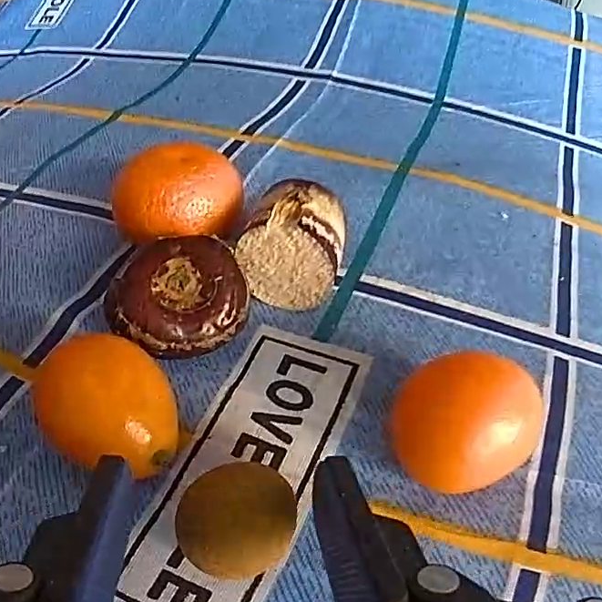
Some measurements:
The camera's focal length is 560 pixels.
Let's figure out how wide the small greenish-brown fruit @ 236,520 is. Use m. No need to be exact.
Probably around 0.03 meters.
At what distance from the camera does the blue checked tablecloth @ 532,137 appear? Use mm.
Close to 254 millimeters.
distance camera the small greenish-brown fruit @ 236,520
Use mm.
It's 114 millimeters away.
